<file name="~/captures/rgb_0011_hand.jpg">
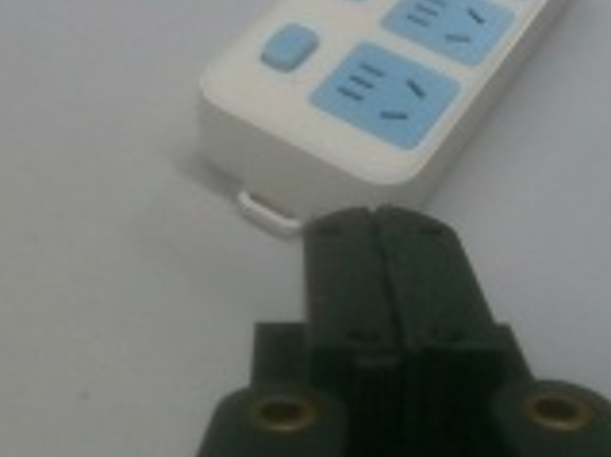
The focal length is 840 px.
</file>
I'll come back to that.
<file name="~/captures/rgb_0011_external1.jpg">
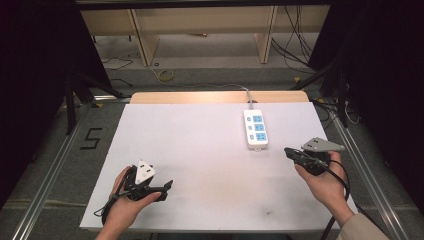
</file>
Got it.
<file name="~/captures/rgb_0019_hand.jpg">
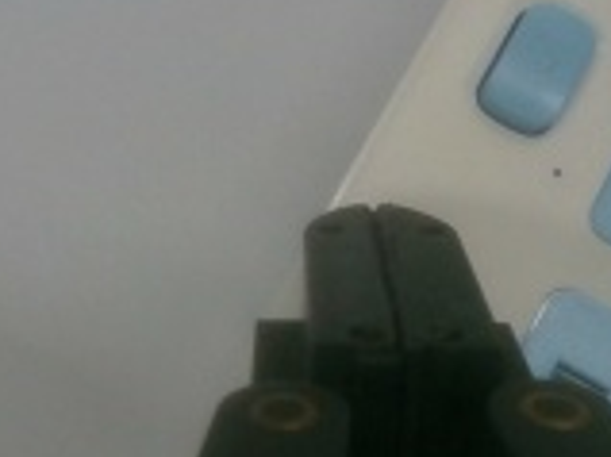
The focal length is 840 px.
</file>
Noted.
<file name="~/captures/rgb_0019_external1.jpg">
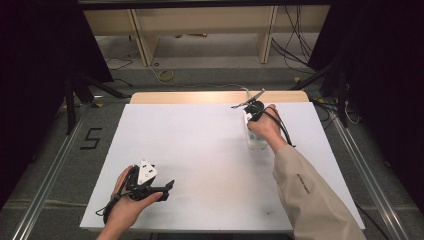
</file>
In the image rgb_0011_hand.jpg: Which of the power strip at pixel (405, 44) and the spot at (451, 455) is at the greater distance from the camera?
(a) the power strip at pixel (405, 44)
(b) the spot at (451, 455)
a
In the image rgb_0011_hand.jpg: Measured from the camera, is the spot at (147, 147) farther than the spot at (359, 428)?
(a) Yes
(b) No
a
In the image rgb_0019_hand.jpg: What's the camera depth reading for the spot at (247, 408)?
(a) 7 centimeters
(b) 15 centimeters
a
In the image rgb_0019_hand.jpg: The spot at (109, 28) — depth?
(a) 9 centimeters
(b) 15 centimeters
b
